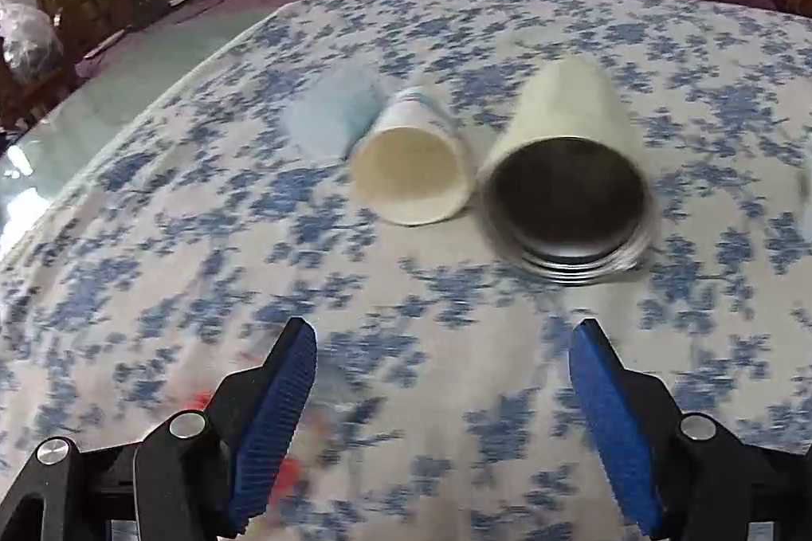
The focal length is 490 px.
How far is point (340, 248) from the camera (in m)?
0.309
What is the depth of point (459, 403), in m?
0.218
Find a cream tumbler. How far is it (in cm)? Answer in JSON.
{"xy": [565, 163], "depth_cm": 25.1}
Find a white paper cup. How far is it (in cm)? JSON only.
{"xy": [413, 163], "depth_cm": 29.8}
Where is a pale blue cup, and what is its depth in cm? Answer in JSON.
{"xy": [334, 121], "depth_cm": 36.7}
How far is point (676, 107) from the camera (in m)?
0.375
